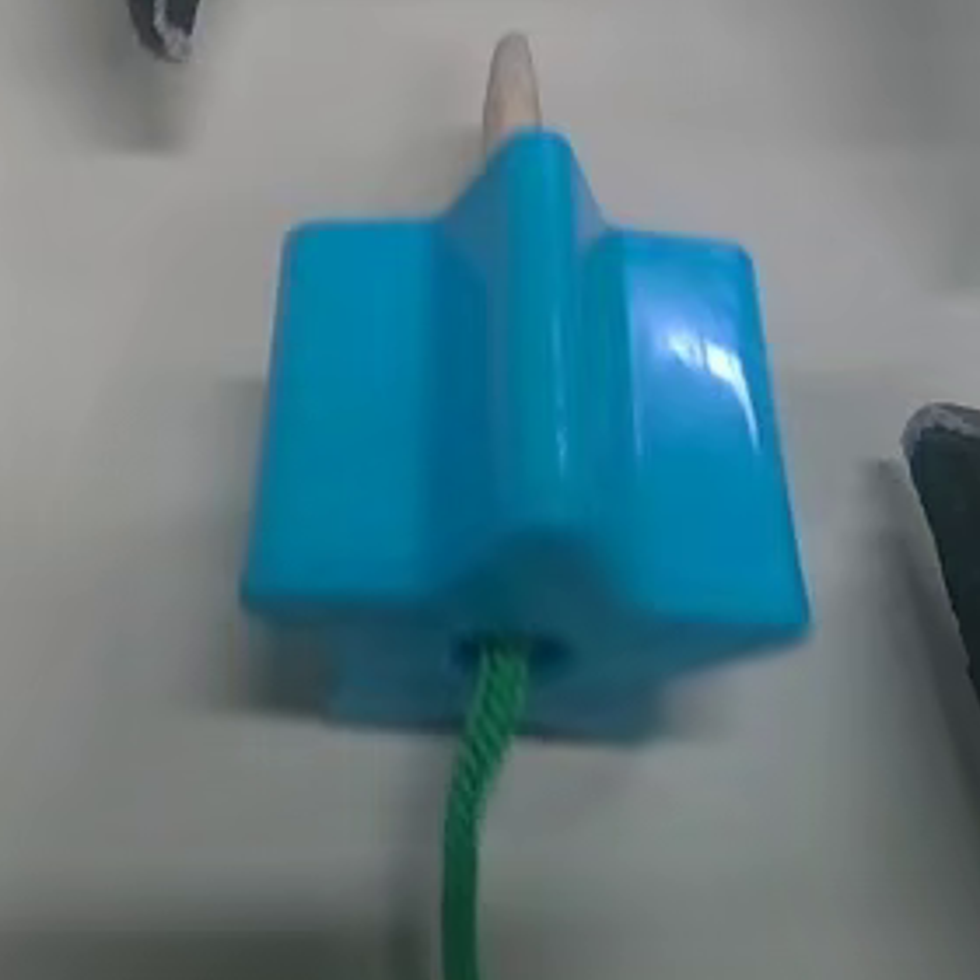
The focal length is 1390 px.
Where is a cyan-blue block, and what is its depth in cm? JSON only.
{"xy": [516, 404], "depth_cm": 7.7}
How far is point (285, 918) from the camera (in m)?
0.087
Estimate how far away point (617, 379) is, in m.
0.083
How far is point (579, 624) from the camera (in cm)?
8.0
